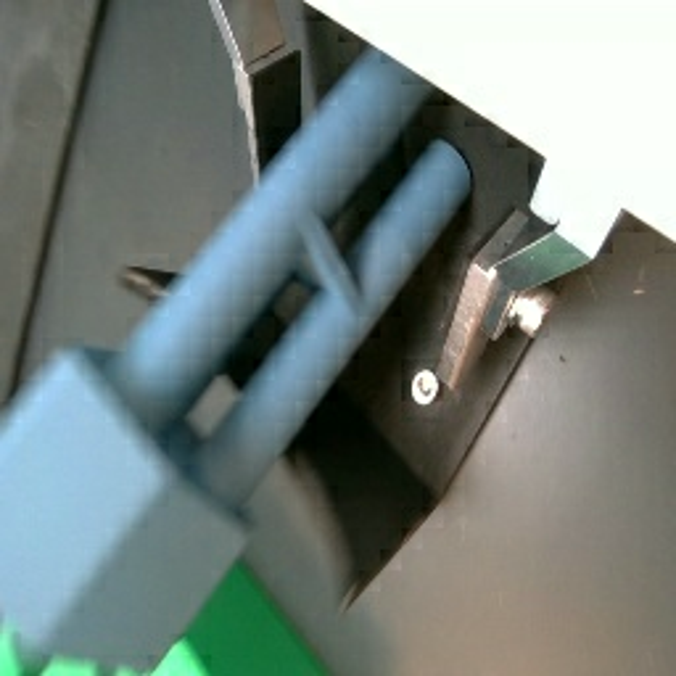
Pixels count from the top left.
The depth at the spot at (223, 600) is 203 millimeters.
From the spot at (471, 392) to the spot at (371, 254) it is 59 millimeters.
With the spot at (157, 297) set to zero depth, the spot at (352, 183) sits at -39 millimeters.
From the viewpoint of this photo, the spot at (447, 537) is 166 millimeters away.
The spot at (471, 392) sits 154 millimeters from the camera.
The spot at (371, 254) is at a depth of 128 millimeters.
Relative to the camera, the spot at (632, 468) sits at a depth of 133 millimeters.
